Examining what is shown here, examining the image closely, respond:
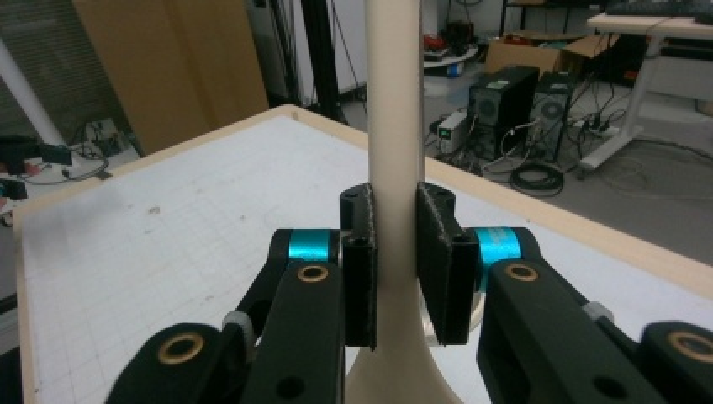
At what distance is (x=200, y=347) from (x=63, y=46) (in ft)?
8.840

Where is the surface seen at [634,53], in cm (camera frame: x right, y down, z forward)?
(160.1, -85.7, 207.5)

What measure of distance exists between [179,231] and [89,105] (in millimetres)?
2273

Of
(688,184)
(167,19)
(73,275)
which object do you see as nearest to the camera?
(73,275)

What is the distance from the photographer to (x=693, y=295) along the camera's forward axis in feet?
1.090

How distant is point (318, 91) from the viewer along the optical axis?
1645 mm

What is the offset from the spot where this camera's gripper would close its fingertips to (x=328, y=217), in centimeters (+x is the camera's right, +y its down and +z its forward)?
(-4.5, 1.2, 38.2)

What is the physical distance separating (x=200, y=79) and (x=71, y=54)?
0.807 meters

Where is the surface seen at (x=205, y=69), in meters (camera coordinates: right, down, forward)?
(-0.801, -0.711, 1.947)

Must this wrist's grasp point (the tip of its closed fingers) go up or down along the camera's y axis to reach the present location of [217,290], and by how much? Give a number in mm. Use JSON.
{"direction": "down", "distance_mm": 90}

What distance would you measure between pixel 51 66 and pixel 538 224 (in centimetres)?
261.7

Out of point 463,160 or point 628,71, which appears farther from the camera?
point 628,71

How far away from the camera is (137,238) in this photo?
1.673ft

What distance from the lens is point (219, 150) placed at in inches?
28.22

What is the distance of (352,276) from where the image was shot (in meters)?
0.077

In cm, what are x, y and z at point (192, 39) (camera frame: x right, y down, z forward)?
(-83.1, -83.1, 184.9)

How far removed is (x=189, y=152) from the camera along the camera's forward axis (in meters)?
0.726

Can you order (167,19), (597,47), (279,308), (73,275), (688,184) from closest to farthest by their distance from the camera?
(279,308) < (73,275) < (688,184) < (167,19) < (597,47)

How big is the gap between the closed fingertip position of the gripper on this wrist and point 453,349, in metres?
0.248

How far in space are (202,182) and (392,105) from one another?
0.587 meters

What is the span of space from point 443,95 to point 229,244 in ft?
7.661

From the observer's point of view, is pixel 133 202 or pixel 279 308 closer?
pixel 279 308

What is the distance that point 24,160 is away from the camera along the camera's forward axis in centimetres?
49.9

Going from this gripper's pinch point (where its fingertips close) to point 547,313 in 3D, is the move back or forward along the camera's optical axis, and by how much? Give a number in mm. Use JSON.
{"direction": "back", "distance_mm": 55}

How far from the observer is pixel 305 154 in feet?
2.162

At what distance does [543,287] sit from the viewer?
0.064m

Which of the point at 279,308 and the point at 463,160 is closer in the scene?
the point at 279,308
